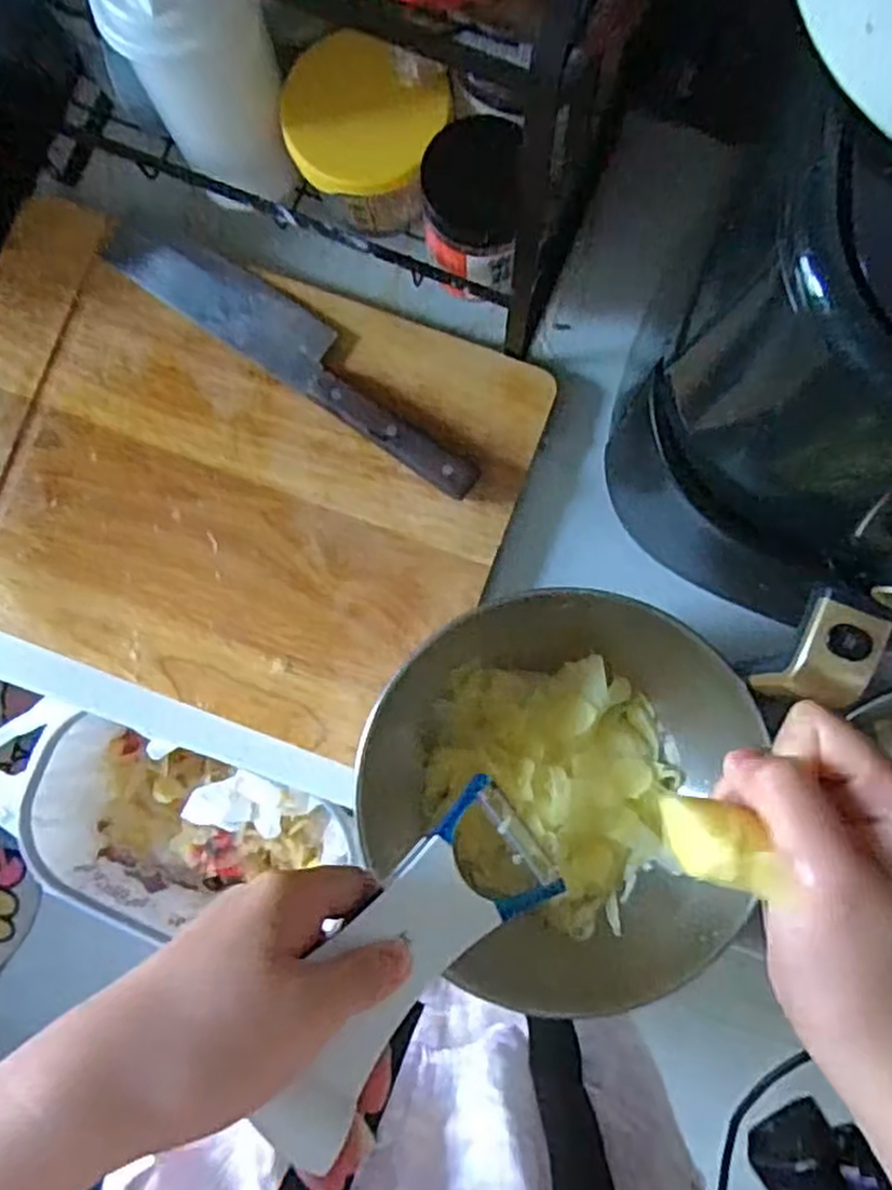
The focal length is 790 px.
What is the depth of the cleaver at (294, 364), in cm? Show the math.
Opposite edges: (114, 227), (478, 472)
True size ≈ 28.1 cm
Size in pixels = sqrt((478 - 114)^2 + (472 - 227)^2) = 439 px
Depth = focal length * true size / size in pixels = 790 * 28.1 / 439 = 50.6 cm
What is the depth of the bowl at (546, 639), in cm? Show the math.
Opposite edges: (560, 590), (560, 1016)
True size ≈ 26.4 cm
Size in pixels = 1016 - 590 = 426 px
Depth = focal length * true size / size in pixels = 790 * 26.4 / 426 = 49.0 cm
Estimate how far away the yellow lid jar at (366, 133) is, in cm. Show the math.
Opposite edges: (366, 35), (366, 233)
True size ≈ 11.7 cm
Size in pixels = 233 - 35 = 198 px
Depth = focal length * true size / size in pixels = 790 * 11.7 / 198 = 46.7 cm
